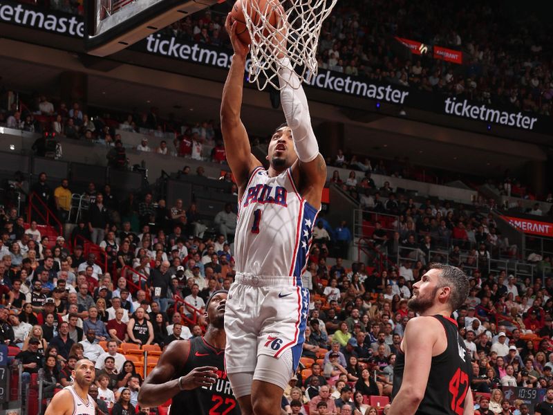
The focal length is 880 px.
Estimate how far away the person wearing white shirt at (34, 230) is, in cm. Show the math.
Edges: (25, 230), (40, 241)
Real size ≈ 31.7 cm
Size in pixels = √((40 - 25)² + (241 - 230)²) = 19 px
Depth = focal length × real size / size in pixels = 880 × 31.7 / 19 = 1468.2 cm
